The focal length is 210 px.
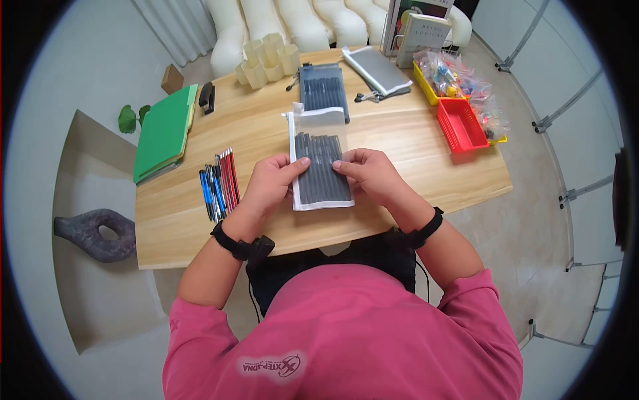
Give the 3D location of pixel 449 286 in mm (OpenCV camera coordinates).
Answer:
(253, 166, 306)

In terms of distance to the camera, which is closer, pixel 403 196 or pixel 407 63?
pixel 403 196

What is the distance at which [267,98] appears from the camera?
523 mm

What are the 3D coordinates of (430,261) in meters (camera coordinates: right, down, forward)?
(0.210, 0.114, 0.329)

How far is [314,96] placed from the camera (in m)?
0.48

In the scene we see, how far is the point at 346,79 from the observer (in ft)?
1.69

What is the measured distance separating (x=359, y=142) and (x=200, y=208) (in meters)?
0.42

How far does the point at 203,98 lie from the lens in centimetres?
49.1

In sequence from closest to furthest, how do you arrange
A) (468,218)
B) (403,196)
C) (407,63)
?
(403,196) → (407,63) → (468,218)

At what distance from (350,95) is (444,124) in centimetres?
26.9

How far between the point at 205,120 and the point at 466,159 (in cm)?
75.4

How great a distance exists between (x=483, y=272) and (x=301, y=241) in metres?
0.37

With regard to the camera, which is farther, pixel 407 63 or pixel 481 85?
pixel 407 63

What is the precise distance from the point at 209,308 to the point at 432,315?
37.5 cm

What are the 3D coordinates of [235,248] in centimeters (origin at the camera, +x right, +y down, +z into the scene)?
(-14.1, 8.5, 32.8)

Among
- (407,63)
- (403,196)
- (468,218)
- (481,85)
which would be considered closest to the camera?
(403,196)

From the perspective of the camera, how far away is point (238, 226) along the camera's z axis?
0.32 metres

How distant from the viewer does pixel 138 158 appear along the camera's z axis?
489 millimetres

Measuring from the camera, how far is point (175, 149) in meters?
0.47

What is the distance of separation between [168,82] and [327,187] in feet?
6.10

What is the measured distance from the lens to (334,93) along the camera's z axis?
1.588 feet

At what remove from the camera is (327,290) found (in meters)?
0.35

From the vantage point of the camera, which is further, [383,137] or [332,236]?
[383,137]
